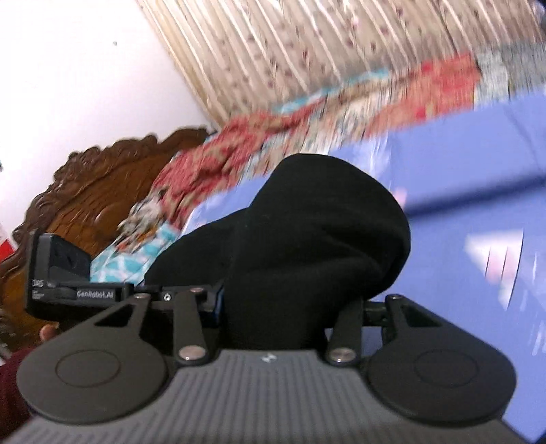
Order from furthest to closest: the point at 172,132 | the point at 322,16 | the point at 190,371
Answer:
the point at 172,132
the point at 322,16
the point at 190,371

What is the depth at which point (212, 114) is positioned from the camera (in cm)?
150.0

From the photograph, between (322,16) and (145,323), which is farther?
(322,16)

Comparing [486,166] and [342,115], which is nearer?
[486,166]

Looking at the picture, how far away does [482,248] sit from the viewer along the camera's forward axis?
22.6cm

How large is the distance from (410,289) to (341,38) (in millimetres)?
1085

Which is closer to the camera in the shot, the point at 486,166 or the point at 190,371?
the point at 190,371

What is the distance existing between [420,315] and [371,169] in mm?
383

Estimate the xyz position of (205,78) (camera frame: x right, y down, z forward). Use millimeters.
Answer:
(-405, -888, 1339)

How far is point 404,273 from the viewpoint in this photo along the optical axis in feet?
0.937

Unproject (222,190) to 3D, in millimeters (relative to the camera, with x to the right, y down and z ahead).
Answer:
(-181, -122, 909)

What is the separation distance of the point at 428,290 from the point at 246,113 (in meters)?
1.379

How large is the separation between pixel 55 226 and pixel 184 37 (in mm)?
1258

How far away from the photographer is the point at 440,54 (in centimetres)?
69.6

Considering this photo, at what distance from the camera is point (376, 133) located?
0.443m

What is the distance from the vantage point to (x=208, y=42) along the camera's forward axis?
1146 mm

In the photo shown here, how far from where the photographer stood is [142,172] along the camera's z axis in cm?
120.0

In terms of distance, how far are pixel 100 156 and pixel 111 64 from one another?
0.566 meters

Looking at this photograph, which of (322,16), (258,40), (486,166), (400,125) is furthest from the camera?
(258,40)

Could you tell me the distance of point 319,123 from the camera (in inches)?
28.30

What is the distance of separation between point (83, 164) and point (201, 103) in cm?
82.7

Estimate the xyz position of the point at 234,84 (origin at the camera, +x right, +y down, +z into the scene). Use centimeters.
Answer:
(-21.1, -78.6, 128.1)

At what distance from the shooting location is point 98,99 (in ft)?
3.387
